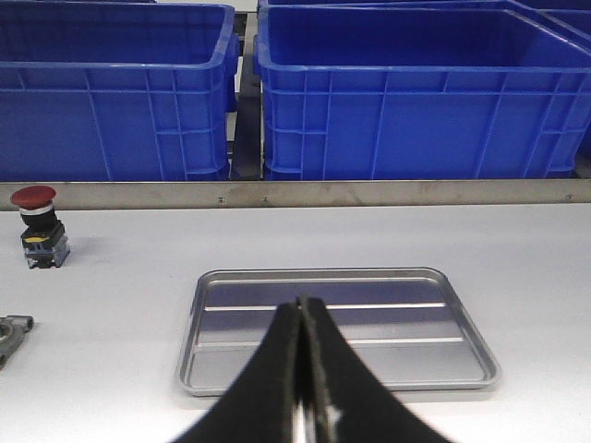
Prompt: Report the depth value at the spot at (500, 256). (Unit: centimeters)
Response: 49.4 cm.

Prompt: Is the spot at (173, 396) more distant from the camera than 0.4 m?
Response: Nope.

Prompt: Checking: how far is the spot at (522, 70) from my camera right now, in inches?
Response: 20.0 in.

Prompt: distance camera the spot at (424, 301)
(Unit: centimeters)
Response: 41.7 cm.

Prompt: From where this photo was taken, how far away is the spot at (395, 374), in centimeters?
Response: 34.0 cm.

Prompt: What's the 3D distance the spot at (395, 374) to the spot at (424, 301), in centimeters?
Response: 9.6 cm.

